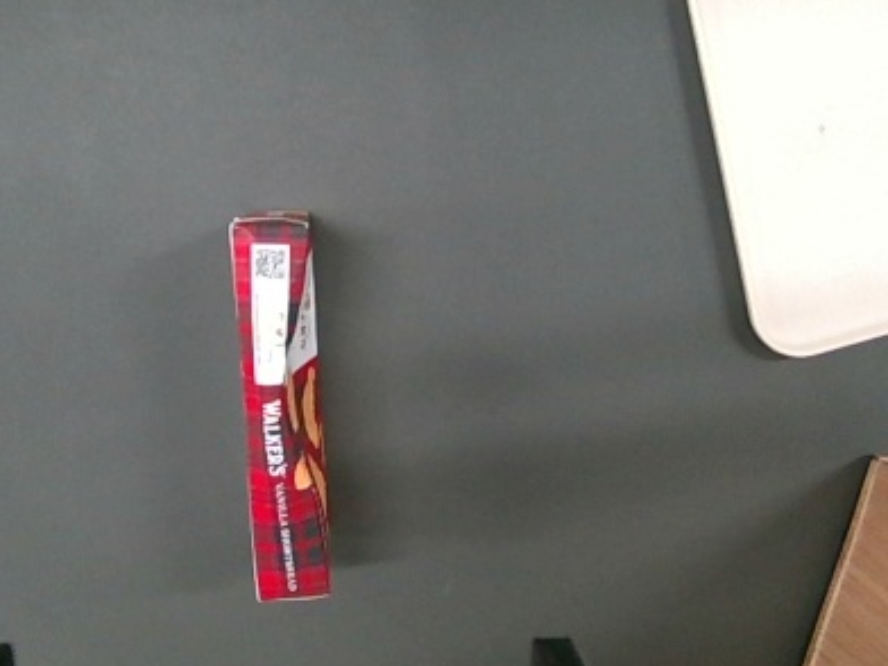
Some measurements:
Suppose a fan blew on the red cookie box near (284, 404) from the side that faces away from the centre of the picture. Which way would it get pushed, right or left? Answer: right
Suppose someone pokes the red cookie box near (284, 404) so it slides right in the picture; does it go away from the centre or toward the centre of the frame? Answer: toward the centre
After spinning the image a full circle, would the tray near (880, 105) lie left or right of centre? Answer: right
